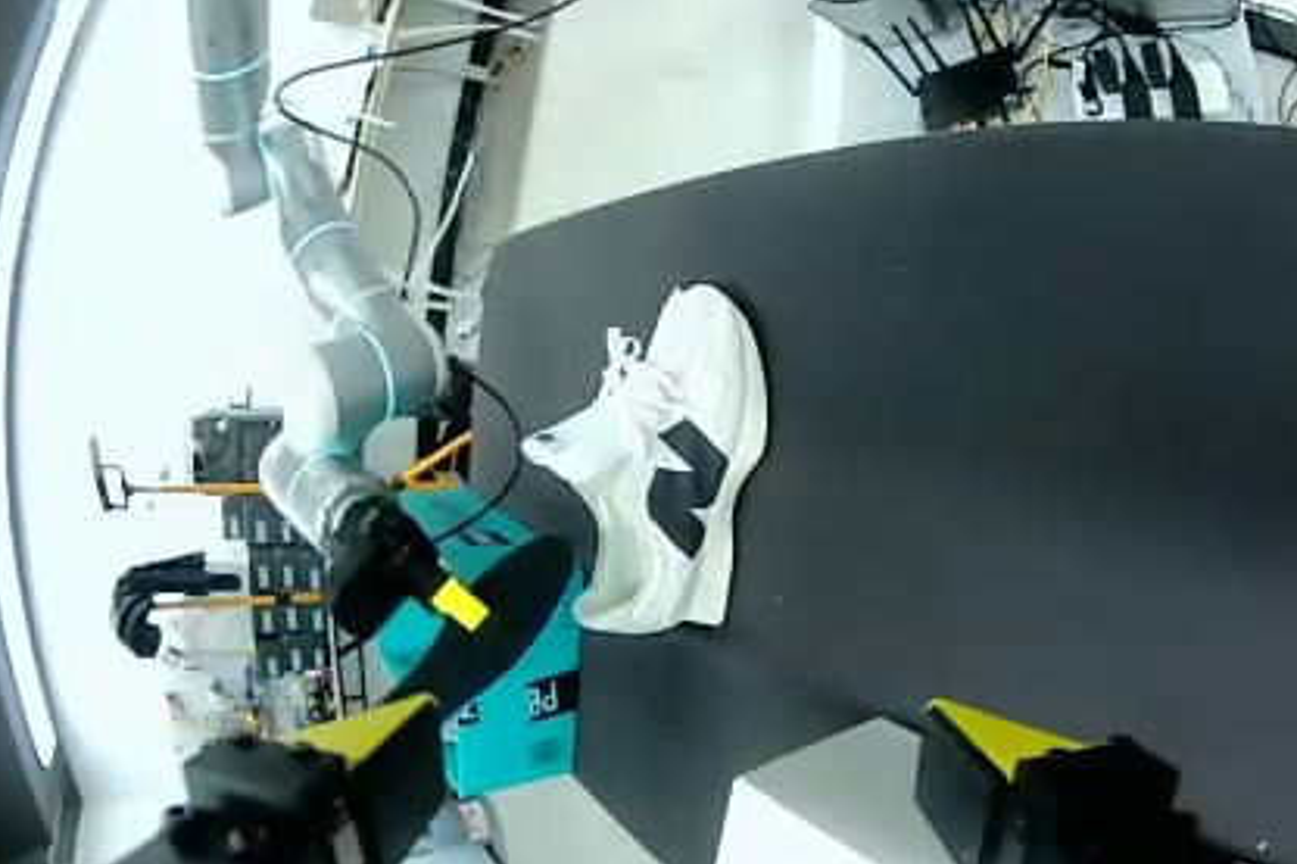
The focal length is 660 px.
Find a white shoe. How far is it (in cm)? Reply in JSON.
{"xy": [668, 441], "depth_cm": 49.8}
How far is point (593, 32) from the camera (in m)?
2.27
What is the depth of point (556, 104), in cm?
247.7
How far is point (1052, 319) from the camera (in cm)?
32.8
